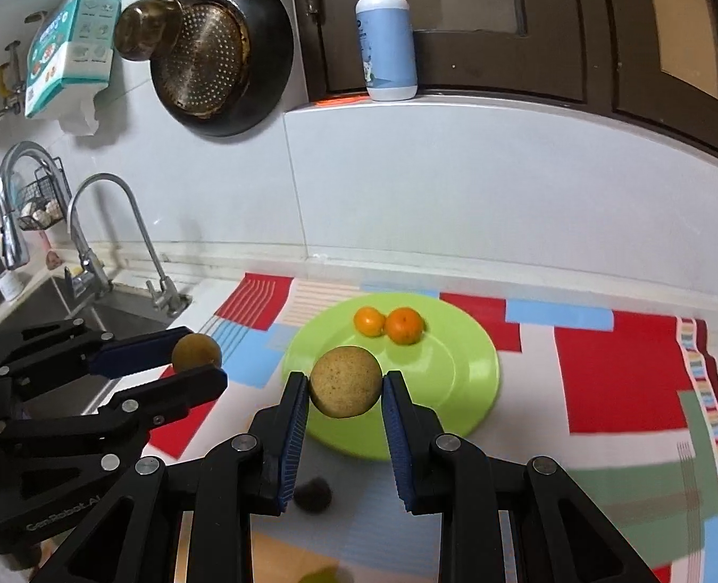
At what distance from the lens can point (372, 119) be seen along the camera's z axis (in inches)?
12.68

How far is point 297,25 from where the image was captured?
0.309 m

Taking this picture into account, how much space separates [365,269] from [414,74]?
250 mm

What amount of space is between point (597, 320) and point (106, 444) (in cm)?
46.4

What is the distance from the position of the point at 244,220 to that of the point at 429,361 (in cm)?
32.4

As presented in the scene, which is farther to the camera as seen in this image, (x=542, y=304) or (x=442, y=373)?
(x=542, y=304)

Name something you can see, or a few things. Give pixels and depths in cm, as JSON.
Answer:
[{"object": "hanging pan", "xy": [223, 66], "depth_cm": 27.7}, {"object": "plate", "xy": [468, 369], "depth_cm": 30.9}, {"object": "yellow-brown round fruit", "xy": [345, 380], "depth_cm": 10.8}]

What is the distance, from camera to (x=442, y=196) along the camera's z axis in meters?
0.353

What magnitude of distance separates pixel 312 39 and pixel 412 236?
29.3 cm

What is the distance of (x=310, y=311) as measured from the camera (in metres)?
0.419

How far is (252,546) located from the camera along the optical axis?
0.613ft

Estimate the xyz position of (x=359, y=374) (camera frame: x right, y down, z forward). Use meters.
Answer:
(0.000, 0.028, 0.109)

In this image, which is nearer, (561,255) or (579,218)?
(579,218)

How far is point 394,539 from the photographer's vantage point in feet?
0.628

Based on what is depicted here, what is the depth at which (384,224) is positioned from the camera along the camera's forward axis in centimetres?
39.6

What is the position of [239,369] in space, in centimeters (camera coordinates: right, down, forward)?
(-13.6, 8.9, 34.9)

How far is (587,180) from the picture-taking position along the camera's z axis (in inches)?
11.09

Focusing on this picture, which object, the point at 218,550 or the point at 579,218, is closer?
the point at 218,550
